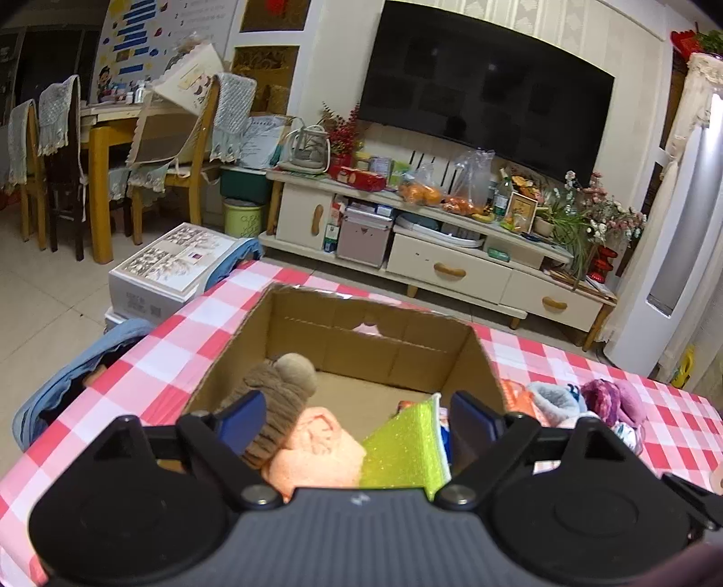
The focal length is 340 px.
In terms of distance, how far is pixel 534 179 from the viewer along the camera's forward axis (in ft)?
4.58

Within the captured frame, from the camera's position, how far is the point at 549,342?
140.5cm

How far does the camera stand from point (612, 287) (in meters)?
1.39

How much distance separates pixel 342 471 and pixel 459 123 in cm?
155.3

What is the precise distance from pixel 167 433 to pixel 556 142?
1.74 m

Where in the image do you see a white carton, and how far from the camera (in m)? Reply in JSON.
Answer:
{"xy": [166, 267], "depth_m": 0.504}

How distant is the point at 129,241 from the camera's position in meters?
1.46

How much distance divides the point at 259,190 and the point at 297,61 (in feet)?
2.39

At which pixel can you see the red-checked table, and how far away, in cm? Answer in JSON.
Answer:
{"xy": [180, 342], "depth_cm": 36.8}

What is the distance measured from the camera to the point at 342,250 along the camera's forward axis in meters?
1.45

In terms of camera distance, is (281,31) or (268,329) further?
(281,31)

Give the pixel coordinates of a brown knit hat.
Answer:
(280, 398)

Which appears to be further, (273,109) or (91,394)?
(273,109)

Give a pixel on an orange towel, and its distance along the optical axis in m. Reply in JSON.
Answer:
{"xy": [316, 451], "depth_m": 0.217}

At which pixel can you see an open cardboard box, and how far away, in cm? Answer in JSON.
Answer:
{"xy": [388, 347], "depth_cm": 35.1}

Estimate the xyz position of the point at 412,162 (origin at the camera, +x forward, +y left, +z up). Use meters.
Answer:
(1.495, -0.257, 0.741)

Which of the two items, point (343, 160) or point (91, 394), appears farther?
point (343, 160)

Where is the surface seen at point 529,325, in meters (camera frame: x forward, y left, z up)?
(1.502, -0.835, -0.047)

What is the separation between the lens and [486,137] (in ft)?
4.32

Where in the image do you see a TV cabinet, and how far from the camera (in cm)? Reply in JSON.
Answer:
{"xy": [452, 257], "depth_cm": 137.1}

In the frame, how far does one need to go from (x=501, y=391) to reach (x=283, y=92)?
71.36 inches

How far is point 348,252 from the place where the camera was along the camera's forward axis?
1451 mm

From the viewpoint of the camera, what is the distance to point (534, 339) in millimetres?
1412
